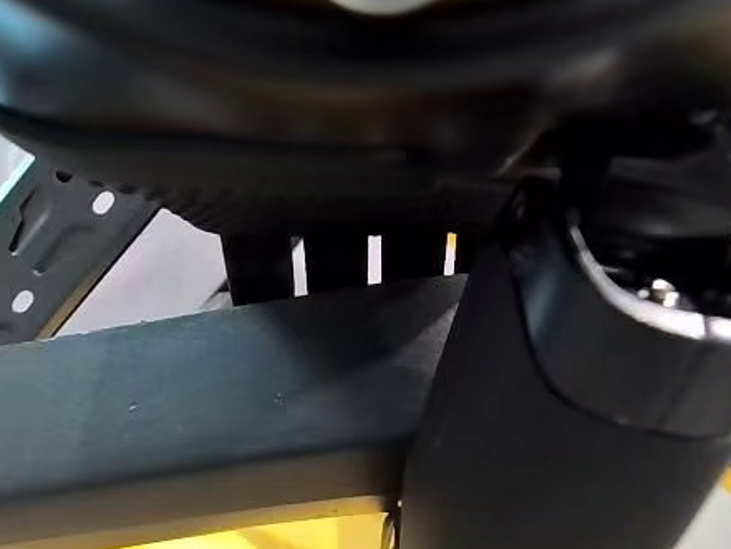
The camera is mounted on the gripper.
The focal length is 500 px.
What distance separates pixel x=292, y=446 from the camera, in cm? 8.0 cm
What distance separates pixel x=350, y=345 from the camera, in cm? 9.0 cm
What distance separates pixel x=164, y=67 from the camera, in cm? 5.5 cm
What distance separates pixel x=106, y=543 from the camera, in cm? 8.8 cm
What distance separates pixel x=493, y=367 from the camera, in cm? 6.6 cm
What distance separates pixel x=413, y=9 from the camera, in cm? 5.1 cm
